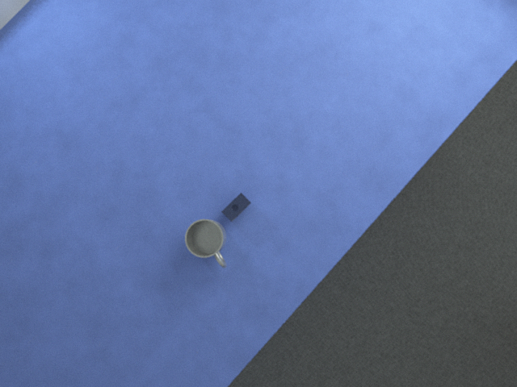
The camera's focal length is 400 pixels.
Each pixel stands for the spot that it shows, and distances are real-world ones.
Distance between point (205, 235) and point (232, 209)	88 mm
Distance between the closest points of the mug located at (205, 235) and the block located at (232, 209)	22 mm
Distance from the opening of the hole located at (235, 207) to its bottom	4 mm
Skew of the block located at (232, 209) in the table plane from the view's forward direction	47°
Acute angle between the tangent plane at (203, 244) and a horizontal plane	0°
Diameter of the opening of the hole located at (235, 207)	15 mm
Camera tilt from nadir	5°
